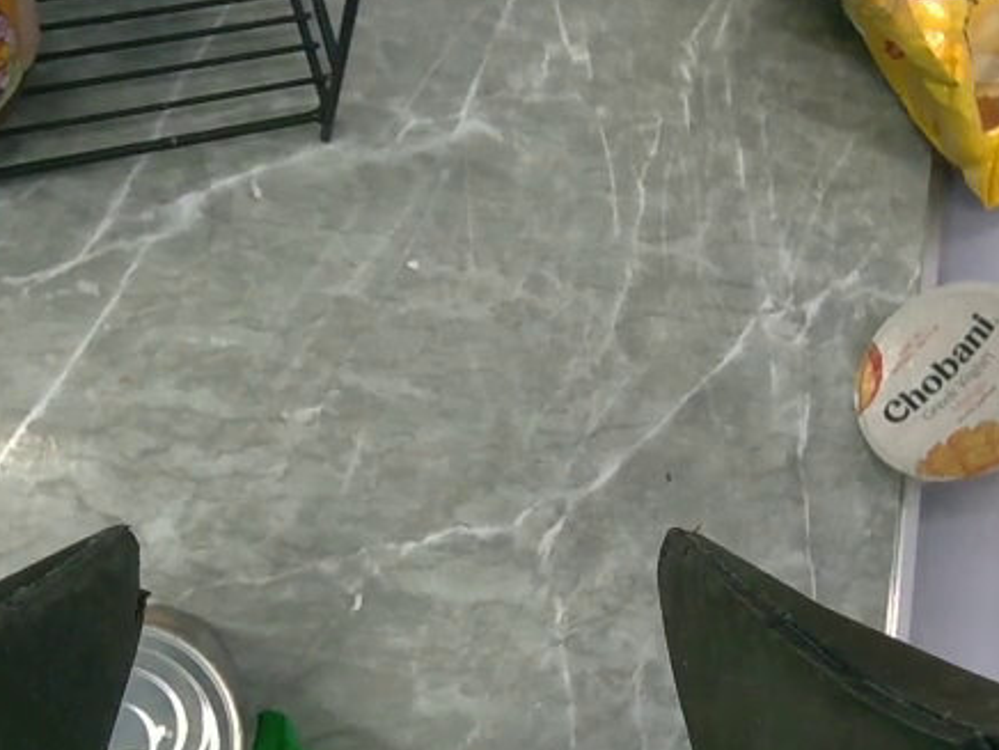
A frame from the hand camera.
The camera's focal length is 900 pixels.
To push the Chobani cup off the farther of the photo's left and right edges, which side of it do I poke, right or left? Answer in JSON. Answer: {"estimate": "right"}
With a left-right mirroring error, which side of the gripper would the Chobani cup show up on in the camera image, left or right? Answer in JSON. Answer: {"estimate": "left"}
